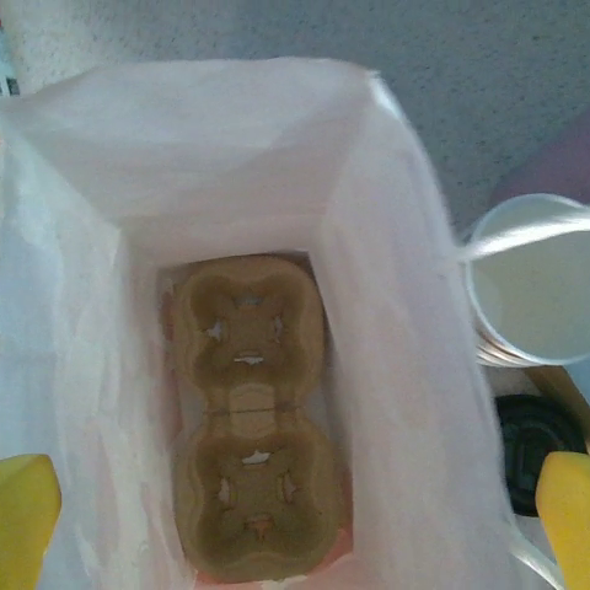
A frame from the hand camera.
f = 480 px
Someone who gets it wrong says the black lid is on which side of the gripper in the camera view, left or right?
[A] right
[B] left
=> B
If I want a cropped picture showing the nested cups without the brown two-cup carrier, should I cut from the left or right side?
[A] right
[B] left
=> B
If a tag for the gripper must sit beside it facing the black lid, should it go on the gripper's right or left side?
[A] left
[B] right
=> B
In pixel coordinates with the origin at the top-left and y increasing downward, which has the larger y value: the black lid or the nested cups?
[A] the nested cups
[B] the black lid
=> B
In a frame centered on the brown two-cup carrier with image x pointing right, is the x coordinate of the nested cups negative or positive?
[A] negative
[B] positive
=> B
